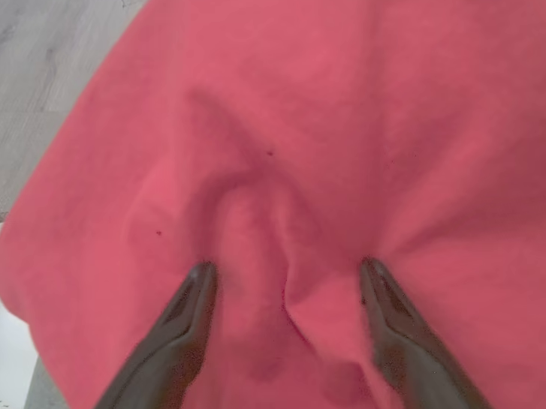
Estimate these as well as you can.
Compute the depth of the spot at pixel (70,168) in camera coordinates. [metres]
0.12
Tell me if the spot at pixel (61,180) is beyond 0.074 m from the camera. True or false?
true
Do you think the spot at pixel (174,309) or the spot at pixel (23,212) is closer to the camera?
spot at pixel (174,309)
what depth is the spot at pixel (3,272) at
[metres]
0.13
